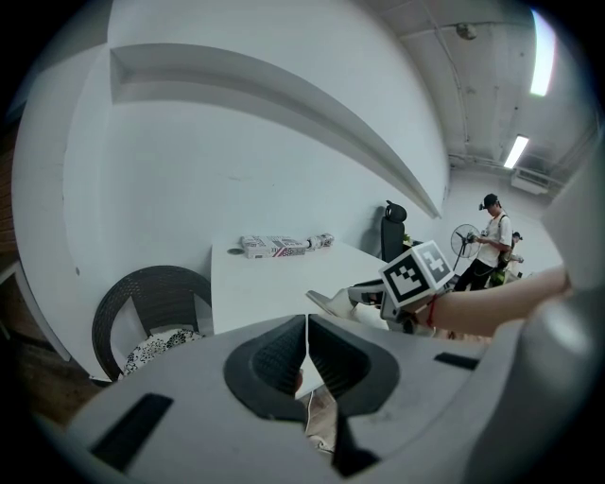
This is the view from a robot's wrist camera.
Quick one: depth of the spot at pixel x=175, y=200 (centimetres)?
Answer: 43.0 centimetres
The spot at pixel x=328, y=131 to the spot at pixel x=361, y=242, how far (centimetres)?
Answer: 89.0 centimetres
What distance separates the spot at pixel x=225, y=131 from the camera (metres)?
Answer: 0.450 metres
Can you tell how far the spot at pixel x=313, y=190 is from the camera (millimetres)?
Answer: 769 millimetres
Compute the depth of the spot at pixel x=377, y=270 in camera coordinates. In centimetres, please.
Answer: 61.2 centimetres
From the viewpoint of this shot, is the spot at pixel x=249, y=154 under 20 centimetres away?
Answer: No
